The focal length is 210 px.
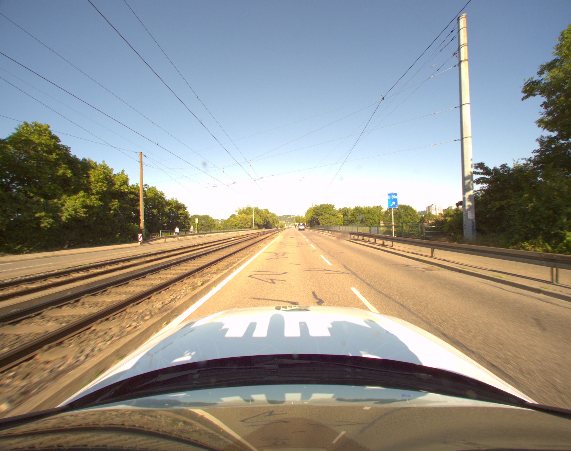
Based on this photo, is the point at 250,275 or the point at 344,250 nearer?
the point at 250,275

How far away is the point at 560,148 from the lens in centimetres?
1087

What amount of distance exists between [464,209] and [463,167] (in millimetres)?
2351

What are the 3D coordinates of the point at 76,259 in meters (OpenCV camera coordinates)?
(-13.13, 2.13, 13.15)

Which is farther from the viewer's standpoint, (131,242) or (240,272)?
(131,242)

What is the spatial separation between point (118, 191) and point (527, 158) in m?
37.8

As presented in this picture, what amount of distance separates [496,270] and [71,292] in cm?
1103

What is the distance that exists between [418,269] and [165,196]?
136 ft

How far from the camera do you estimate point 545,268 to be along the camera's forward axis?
5.99m

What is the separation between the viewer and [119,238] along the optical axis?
998 inches

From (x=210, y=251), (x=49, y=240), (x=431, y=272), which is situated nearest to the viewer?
(x=431, y=272)

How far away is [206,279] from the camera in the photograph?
5.81 m

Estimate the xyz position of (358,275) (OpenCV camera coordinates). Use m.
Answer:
(2.07, 1.53, 6.42)

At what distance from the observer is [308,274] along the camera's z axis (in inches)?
260

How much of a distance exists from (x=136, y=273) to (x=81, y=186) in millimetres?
22405

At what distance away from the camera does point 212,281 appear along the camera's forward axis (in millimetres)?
5462

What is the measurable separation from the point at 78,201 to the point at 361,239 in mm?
24788

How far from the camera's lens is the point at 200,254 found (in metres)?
10.5

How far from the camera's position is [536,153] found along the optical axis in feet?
34.7

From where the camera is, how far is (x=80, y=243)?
20822mm

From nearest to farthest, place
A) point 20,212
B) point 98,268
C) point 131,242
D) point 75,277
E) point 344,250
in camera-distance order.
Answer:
point 75,277 → point 98,268 → point 344,250 → point 20,212 → point 131,242

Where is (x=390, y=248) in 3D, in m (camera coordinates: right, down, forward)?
(5.64, 1.35, 11.87)

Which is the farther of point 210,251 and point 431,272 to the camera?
point 210,251
